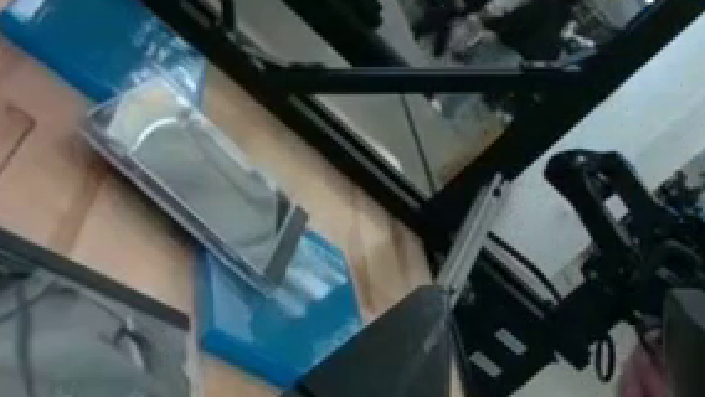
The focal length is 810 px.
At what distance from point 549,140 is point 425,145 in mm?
134

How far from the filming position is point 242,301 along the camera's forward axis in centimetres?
48.2

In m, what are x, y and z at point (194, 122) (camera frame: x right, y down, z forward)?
(-0.104, -0.052, 0.576)

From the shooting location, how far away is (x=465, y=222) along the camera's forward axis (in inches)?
32.22

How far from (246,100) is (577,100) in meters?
0.309

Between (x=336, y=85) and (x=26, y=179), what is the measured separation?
393 millimetres

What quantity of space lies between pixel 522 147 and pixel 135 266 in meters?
0.460

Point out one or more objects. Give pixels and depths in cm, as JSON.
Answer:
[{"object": "black case", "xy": [16, 353], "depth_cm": 35.4}]

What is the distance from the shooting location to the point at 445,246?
2.733 ft

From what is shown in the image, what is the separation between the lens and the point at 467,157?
84.1 cm

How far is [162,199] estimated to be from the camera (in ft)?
1.623

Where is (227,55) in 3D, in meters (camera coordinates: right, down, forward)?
(-0.106, -0.126, 0.736)

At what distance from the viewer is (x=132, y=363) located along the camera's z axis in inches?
15.60

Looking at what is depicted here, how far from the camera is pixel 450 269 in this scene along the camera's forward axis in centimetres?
77.7

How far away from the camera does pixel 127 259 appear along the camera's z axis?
17.67 inches
